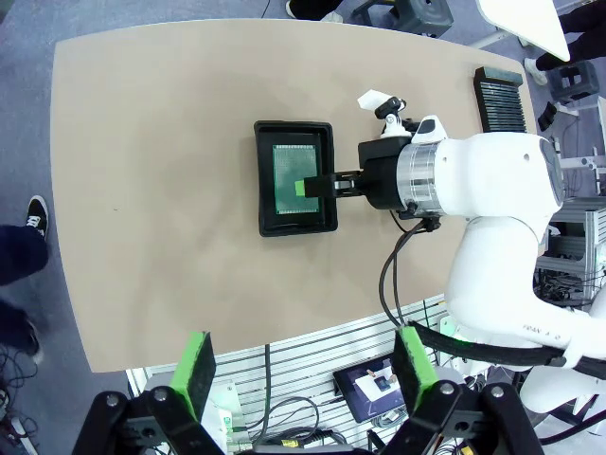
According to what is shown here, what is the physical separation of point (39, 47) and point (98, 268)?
137.0 cm

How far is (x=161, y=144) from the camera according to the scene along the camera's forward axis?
510 mm

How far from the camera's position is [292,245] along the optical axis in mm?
596

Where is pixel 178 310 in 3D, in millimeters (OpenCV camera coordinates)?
(-210, 133, 537)

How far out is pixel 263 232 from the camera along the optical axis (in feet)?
1.801

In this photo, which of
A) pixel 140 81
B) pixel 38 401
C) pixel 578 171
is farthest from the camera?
pixel 578 171

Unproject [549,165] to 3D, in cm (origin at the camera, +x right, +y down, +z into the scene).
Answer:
(23.8, -6.4, 26.2)

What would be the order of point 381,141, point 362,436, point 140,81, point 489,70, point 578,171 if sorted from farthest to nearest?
point 578,171 > point 362,436 > point 489,70 > point 140,81 > point 381,141

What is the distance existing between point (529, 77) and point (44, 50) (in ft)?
10.534

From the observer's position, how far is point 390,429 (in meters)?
0.863

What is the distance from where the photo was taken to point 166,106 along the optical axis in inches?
19.93

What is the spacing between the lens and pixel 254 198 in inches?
22.39

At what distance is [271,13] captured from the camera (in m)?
1.400

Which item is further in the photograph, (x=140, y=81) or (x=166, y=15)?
(x=166, y=15)

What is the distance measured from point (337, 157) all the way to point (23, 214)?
1.353m

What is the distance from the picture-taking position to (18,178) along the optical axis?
3.540 ft

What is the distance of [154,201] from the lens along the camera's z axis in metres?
0.513

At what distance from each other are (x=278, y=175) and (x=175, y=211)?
0.609 ft

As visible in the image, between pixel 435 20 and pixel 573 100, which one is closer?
pixel 435 20

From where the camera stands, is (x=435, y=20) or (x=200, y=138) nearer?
(x=200, y=138)

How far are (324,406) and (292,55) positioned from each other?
2.672 feet

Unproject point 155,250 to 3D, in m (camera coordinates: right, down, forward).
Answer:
(-0.240, 0.031, 0.519)

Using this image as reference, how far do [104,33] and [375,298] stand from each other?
2.371 feet
